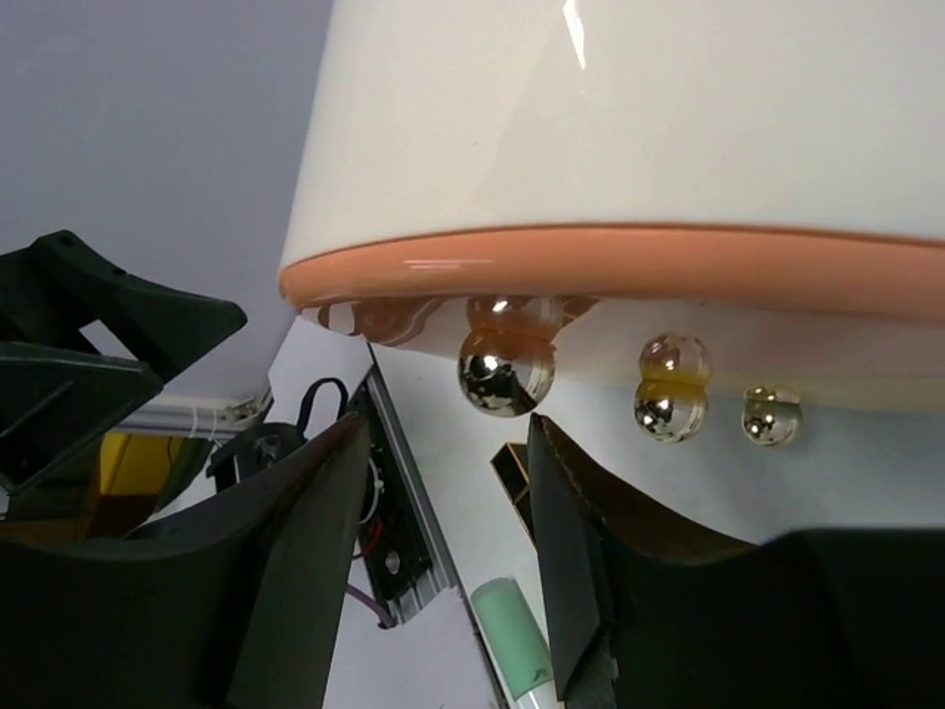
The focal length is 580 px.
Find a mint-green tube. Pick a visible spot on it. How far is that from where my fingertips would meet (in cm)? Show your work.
Where the fingertips would meet: at (448, 427), depth: about 14.9 cm
Mint-green tube: at (510, 628), depth: about 37.4 cm
Ahead = object depth - fingertip depth = 37.4 - 14.9 = 22.5 cm
Right of the fingertips: about 3.0 cm
Down from the fingertips: about 15.6 cm
Distance = sqrt(ahead^2 + right^2 + down^2) = sqrt(22.5^2 + 3.0^2 + 15.6^2) = 27.5 cm
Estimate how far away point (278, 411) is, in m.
0.77
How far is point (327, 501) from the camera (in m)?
0.11
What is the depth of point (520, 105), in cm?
8.1
